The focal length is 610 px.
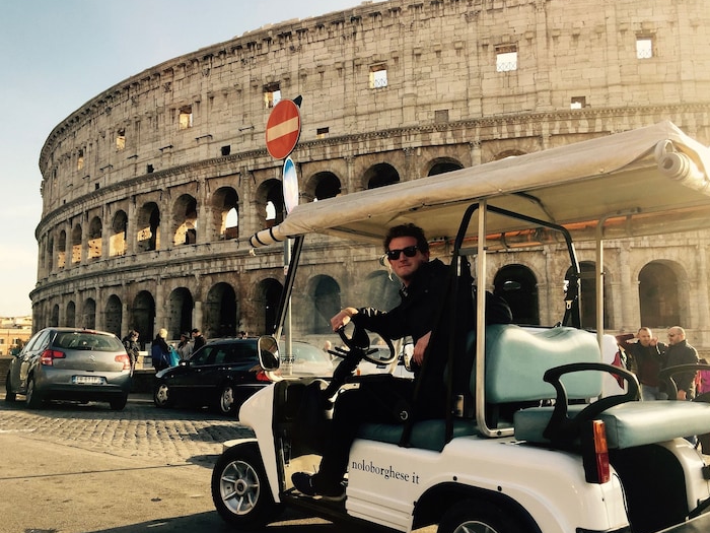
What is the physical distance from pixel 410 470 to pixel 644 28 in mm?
27067

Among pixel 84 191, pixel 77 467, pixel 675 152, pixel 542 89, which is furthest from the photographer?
pixel 84 191

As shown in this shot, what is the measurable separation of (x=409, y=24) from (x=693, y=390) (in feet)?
73.5

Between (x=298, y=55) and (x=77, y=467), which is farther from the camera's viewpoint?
(x=298, y=55)

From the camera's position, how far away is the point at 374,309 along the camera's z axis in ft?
12.1

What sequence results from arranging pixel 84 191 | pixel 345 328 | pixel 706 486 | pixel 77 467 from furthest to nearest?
pixel 84 191 > pixel 77 467 > pixel 345 328 > pixel 706 486

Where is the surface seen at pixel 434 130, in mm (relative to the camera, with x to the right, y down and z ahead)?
(3340, -5707, 25768)

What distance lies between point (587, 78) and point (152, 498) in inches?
985

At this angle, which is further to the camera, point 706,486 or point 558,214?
point 558,214

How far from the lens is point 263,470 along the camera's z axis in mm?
3865

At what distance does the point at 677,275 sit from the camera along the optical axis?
24.3 meters

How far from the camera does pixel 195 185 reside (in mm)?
30525

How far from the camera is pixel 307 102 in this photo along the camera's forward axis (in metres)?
28.3

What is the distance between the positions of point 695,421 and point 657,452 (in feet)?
0.72

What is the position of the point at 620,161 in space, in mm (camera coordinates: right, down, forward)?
(1025, -404, 2378)

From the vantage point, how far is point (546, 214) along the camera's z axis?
365 cm

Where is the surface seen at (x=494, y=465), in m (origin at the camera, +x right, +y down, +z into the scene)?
(0.58, 0.83, 2.54)

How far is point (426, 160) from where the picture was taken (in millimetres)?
25958

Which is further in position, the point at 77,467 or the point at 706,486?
the point at 77,467

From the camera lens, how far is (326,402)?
141 inches

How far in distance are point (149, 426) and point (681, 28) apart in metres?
25.5

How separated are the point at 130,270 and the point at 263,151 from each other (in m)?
10.3

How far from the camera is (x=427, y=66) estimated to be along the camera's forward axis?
2656 cm
